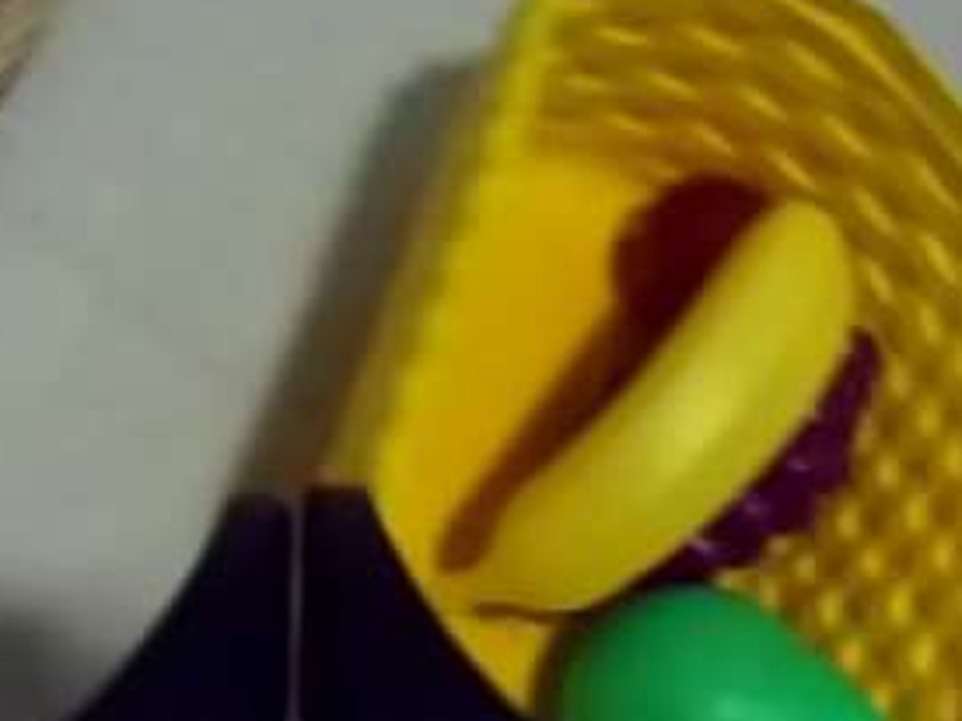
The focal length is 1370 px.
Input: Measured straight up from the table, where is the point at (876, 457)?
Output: It's 3.5 cm up.
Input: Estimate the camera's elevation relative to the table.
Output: It's 31.2 cm up.
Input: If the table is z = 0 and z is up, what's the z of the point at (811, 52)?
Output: Its height is 8.2 cm.
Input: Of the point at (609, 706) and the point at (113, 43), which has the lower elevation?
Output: The point at (113, 43) is lower.
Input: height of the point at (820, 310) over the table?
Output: Its height is 7.9 cm.
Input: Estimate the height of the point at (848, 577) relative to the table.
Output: Its height is 3.6 cm.
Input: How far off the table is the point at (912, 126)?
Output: It's 8.5 cm up.
